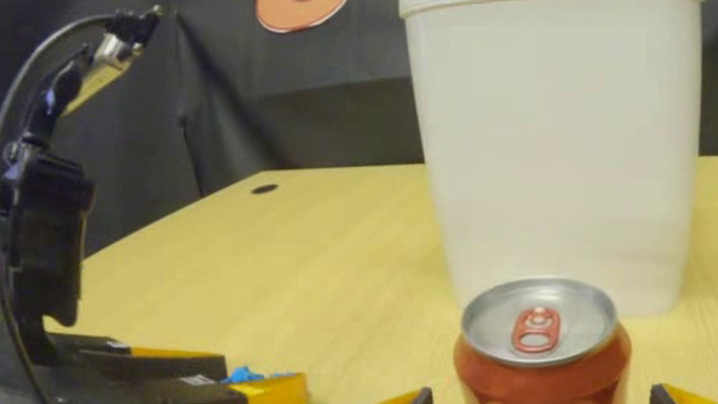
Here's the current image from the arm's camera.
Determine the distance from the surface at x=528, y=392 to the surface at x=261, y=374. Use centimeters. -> 24.5
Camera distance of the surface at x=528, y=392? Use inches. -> 4.6
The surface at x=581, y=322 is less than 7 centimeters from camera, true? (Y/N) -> N
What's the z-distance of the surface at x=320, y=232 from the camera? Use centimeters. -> 58.8
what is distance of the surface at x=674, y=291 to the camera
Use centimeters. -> 24.2
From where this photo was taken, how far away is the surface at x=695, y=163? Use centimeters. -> 21.1
